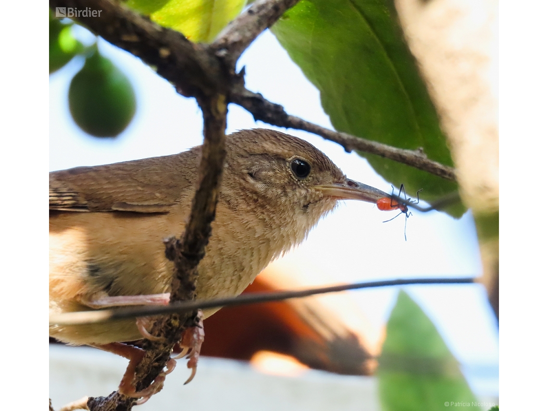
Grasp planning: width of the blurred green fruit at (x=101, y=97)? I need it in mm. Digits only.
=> 19
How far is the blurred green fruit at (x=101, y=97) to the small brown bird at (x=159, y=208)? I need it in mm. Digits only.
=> 33
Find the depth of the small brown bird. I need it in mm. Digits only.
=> 178
